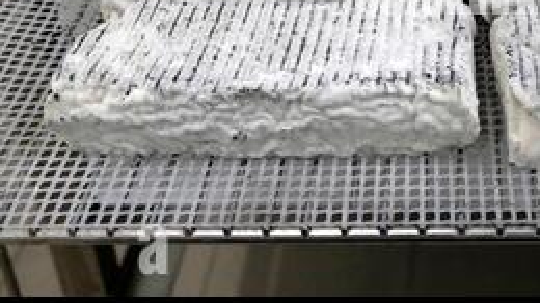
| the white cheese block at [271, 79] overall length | 21.0 cm |
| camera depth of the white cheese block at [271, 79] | 74.7 cm |
